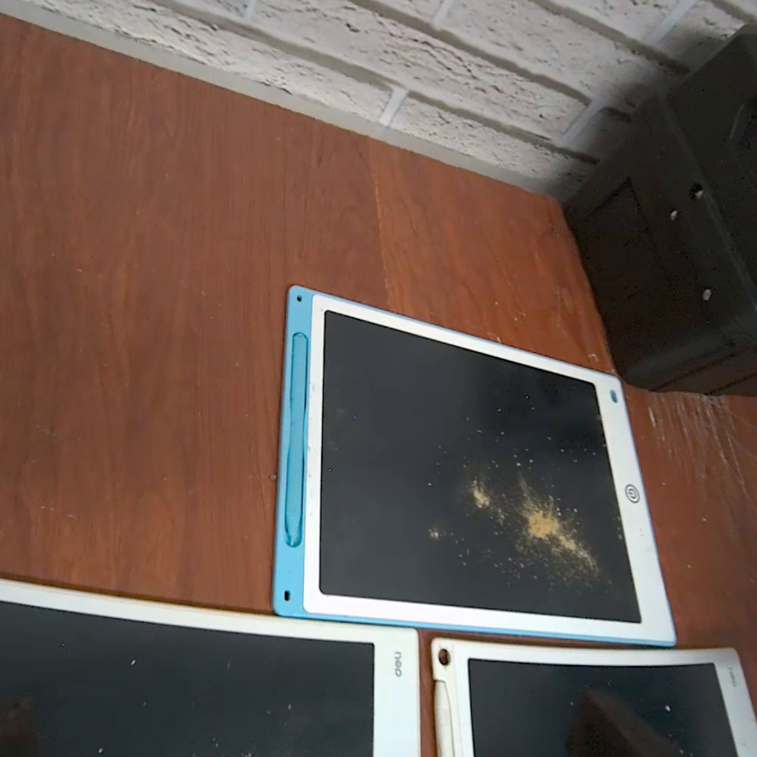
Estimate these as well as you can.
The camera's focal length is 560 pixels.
Question: Estimate depth: the blue-edged tablet at (463, 500).
Answer: approx. 14 in

Question: Tell me how wide the blue-edged tablet at (463, 500) is.
Answer: approx. 7 in

